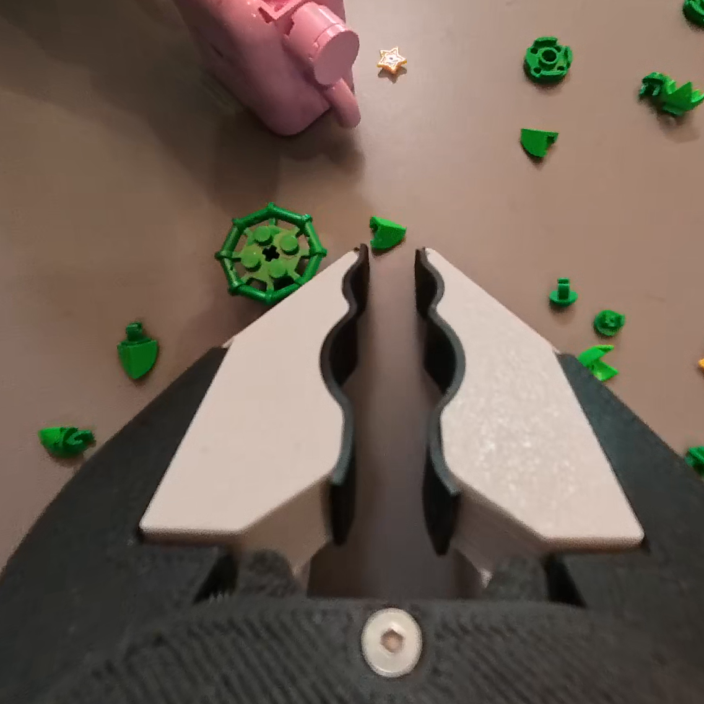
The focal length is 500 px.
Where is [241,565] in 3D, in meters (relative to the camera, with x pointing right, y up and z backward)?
(-0.013, -0.026, -0.068)

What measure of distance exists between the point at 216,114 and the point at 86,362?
9.1cm

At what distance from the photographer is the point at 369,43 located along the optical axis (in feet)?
0.545

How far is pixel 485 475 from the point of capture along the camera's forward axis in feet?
0.237

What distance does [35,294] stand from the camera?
0.163 m

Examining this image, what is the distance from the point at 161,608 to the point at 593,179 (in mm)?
158

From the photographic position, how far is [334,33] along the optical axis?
117 millimetres

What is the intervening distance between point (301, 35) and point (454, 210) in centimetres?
6.7

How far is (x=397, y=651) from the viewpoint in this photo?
5.7cm

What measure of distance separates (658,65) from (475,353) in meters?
0.144

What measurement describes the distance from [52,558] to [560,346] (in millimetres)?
128

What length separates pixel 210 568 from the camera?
0.065 meters

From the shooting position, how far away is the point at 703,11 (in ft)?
0.494

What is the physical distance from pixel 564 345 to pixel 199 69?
15.5cm

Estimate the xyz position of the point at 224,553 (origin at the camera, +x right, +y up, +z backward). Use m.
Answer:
(-0.015, -0.024, -0.067)

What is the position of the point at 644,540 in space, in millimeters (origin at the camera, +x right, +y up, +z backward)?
(37, -23, -63)

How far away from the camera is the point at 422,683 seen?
0.166ft

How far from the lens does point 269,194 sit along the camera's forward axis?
0.161 metres
